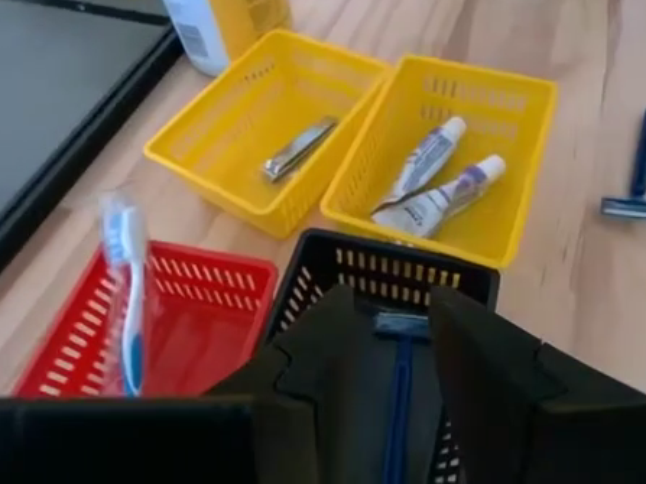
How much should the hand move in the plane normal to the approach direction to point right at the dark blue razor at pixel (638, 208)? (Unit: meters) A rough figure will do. right: 0.18; down: 0.04
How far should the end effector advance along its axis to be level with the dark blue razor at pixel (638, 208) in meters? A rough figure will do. 0.20
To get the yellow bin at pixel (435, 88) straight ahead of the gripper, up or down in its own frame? up
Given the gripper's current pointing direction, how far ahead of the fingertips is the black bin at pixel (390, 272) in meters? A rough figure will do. 0.15
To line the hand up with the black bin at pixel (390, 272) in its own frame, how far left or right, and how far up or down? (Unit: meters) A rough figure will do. right: 0.01; down: 0.06
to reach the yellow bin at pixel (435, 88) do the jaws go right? Yes.
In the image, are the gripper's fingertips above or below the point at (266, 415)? Above.
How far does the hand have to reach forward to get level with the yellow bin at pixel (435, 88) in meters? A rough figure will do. 0.27
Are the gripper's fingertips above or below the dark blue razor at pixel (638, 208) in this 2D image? Below.
